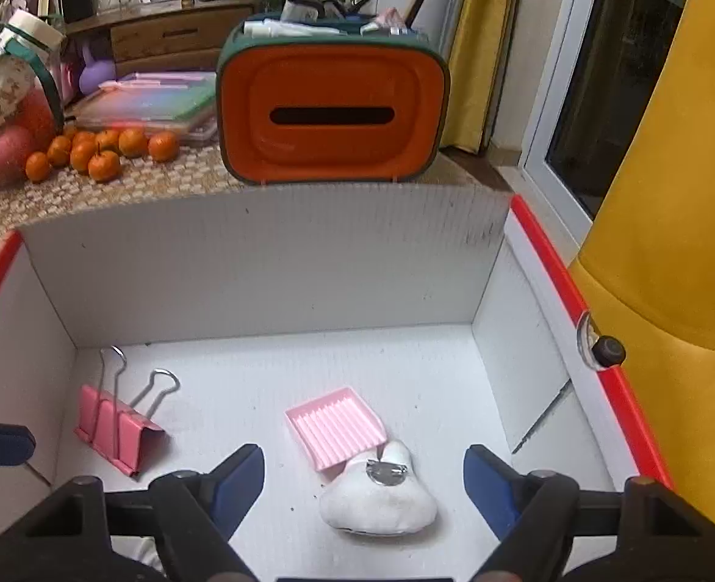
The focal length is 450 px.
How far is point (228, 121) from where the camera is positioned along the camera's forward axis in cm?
34.2

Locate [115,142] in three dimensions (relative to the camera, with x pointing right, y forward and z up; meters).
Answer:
(-0.275, 0.452, 0.178)

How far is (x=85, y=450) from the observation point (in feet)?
0.72

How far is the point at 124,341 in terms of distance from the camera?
272 millimetres

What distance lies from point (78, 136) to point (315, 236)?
1.351 ft

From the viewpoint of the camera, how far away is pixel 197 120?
0.48m

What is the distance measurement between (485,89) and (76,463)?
4.949ft

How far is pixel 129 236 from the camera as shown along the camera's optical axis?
8.67 inches

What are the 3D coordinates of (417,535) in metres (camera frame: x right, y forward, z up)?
(0.031, 0.206, -0.123)

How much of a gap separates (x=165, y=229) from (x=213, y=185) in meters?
0.22

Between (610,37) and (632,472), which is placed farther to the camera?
(610,37)

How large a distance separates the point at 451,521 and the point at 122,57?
5.637 ft

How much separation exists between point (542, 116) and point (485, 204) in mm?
1337

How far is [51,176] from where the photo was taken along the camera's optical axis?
1.443 ft

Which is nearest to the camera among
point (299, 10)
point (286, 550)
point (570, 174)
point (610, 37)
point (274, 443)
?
point (286, 550)

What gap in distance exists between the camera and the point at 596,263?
363mm

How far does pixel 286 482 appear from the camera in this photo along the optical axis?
0.730 ft

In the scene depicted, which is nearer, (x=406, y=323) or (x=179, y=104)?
(x=406, y=323)

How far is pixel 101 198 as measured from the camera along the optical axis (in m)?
0.41

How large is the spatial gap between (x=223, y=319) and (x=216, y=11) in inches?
57.62

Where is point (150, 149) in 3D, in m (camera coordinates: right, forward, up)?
(-0.226, 0.449, 0.160)

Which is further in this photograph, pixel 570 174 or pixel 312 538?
pixel 570 174

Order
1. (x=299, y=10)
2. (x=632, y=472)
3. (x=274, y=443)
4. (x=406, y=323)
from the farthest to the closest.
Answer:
(x=299, y=10)
(x=406, y=323)
(x=274, y=443)
(x=632, y=472)
